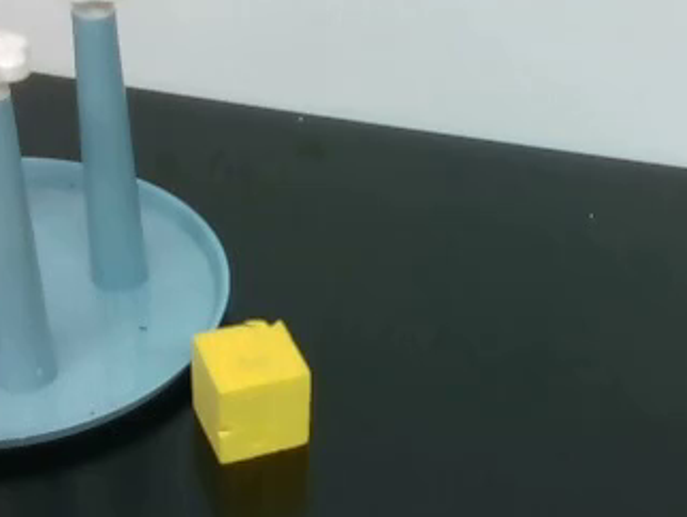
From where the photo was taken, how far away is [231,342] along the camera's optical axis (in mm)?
392

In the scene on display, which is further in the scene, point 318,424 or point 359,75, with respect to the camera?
point 359,75

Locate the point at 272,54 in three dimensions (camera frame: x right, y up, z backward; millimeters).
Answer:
(-30, 86, -557)

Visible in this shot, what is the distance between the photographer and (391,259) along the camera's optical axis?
0.471 metres

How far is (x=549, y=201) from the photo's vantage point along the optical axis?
51.0 centimetres

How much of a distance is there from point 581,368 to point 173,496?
0.145m

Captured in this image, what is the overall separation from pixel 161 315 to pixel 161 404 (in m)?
0.039

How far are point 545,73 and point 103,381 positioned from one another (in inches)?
9.46

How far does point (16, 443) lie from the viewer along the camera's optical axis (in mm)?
375

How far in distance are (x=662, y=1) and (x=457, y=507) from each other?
24.4 centimetres

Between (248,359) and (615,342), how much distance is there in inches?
5.31

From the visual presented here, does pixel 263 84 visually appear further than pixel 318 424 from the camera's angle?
Yes

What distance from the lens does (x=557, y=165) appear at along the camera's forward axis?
532 millimetres

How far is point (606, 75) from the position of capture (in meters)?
0.537

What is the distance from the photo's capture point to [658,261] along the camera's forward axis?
0.482 metres

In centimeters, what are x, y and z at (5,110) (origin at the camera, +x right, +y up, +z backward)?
(-9.1, 4.0, -35.8)

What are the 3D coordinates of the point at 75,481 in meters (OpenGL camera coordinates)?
(-0.077, -0.065, -0.373)

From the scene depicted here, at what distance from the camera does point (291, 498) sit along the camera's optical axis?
1.226 feet

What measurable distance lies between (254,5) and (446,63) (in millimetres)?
83

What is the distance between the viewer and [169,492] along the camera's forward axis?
0.373m
